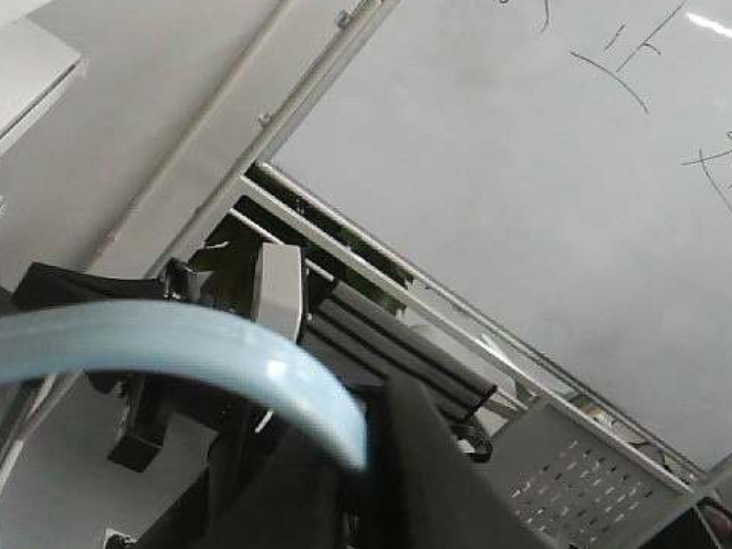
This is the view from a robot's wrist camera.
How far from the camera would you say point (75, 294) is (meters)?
0.42 m, roughly.
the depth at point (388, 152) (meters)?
Maybe 1.27 m.
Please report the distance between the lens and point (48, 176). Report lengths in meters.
Close to 1.62 m.
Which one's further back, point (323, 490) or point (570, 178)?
I'd go with point (570, 178).
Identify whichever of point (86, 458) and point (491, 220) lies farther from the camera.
I think point (86, 458).
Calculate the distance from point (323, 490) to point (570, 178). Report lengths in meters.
1.29 m
